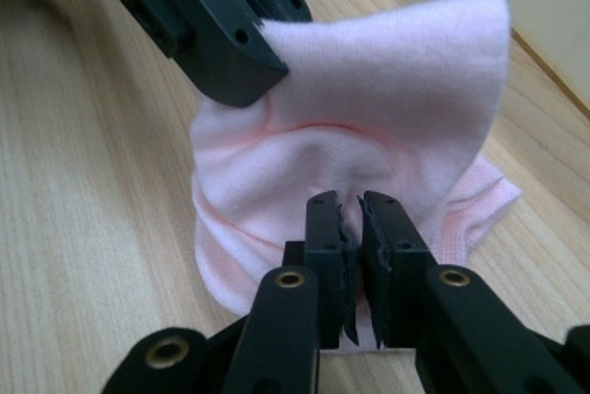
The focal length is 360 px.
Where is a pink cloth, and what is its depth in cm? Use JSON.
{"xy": [374, 119], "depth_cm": 7.8}
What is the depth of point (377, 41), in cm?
6.7
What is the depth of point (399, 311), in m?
0.07
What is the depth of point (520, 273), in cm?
11.7
